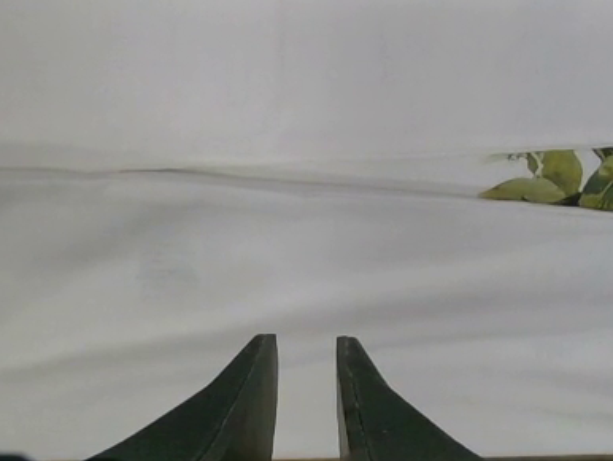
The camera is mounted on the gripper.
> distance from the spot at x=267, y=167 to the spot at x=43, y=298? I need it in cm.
8.9
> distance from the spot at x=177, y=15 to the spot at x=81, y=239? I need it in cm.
7.9
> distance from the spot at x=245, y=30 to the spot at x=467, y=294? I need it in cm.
11.7
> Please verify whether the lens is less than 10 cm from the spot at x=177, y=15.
no
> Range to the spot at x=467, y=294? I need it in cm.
22.2
